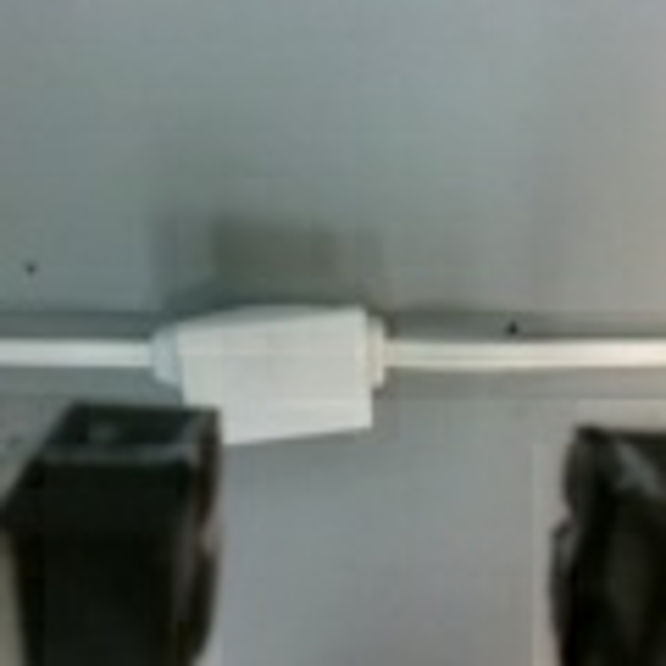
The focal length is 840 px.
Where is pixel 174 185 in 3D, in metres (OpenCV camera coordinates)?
(-0.045, -0.043, 0.207)

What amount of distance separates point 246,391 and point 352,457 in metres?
0.047

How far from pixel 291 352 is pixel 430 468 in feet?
0.203

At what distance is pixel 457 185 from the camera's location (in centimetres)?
20.5

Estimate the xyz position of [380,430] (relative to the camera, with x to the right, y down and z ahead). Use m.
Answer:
(0.006, 0.020, 0.231)

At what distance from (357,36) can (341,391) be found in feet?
0.269

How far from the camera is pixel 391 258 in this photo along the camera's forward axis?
21.1 cm

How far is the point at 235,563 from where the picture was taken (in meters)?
0.248

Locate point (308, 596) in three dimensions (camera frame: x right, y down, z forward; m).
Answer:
(-0.016, 0.071, 0.252)

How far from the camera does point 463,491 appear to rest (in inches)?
9.34

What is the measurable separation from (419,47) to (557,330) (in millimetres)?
77

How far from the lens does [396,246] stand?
210 millimetres

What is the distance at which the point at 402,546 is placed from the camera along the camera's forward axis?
9.63 inches

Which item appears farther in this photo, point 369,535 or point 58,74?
point 369,535

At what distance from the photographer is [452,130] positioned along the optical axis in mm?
201

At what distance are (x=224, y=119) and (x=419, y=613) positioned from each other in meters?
0.152

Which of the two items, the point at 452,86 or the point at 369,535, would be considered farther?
the point at 369,535

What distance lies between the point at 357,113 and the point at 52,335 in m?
0.096

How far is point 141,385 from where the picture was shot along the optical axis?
0.743 feet

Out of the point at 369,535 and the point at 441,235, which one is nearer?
the point at 441,235

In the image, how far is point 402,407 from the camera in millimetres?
228
